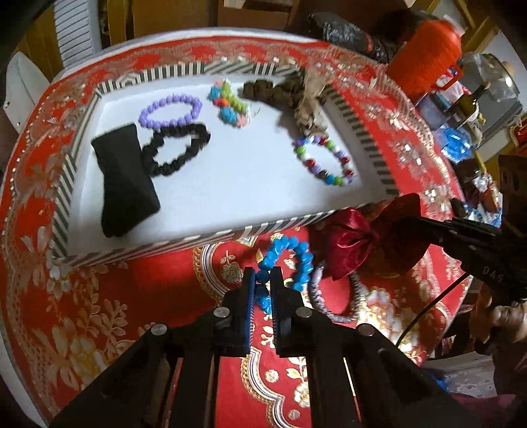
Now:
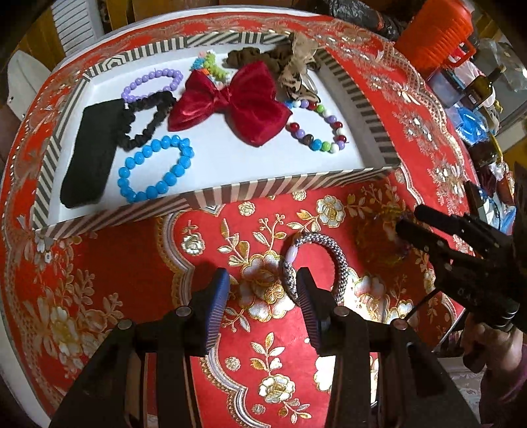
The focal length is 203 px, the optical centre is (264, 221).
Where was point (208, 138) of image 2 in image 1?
[234, 169]
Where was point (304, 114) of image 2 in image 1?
[316, 150]
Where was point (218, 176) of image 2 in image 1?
[250, 210]
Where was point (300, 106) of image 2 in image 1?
[313, 142]
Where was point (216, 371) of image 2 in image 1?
[256, 385]
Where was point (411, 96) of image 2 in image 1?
[402, 122]
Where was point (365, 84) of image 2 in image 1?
[363, 115]
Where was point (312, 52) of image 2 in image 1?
[321, 88]
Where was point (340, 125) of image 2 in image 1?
[347, 160]
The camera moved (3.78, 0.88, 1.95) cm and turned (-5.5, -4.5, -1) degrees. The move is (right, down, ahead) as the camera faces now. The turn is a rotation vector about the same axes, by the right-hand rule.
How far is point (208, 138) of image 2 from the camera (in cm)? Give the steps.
Same point in image 1: (234, 169)
Lens distortion: too large to triangulate
Depth ≈ 16.1 cm
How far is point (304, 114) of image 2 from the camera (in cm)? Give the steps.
Same point in image 1: (316, 150)
Lens distortion: too large to triangulate
Depth ≈ 18.8 cm
